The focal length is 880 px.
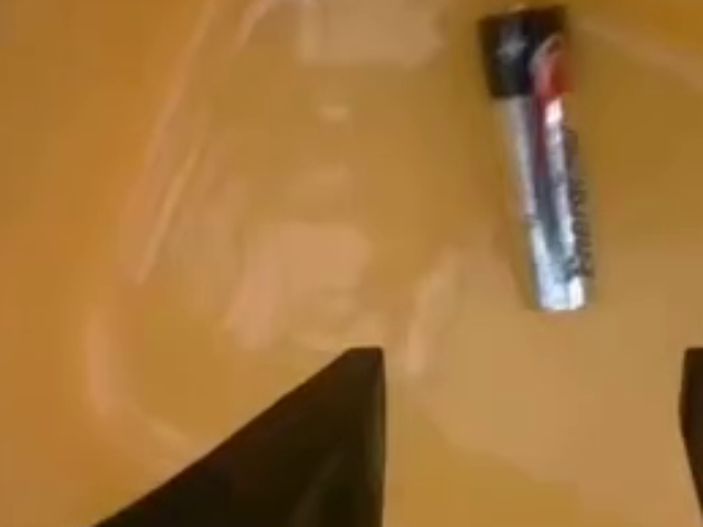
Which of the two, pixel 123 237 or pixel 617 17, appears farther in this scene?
pixel 123 237

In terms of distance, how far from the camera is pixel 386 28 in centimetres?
15.0

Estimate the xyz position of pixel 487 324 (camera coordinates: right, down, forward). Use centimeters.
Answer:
(2.6, 1.2, 16.6)

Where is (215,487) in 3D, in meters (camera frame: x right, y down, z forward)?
(-0.010, 0.018, 0.071)

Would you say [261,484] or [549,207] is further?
[549,207]

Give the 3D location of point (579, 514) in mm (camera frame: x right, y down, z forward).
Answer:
(47, 51, 177)

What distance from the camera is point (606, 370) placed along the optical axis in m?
0.166

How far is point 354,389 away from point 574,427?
0.298 feet

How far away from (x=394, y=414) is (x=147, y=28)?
85 millimetres

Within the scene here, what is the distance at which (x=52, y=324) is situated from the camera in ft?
0.587

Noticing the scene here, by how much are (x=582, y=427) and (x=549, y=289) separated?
1.24 inches

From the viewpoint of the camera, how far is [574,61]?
0.149m

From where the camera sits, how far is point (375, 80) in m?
0.154

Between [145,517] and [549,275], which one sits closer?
[145,517]

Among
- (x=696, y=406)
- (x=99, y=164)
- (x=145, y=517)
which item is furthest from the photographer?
(x=99, y=164)

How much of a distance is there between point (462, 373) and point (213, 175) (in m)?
0.060

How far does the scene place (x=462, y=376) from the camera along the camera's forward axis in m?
0.171

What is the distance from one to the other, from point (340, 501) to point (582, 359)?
0.305 ft

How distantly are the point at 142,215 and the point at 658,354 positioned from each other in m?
0.101

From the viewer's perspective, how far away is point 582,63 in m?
0.149

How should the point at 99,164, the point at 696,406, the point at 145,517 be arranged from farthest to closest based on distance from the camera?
the point at 99,164, the point at 696,406, the point at 145,517

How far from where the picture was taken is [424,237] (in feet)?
0.533

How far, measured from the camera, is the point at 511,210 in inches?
6.23
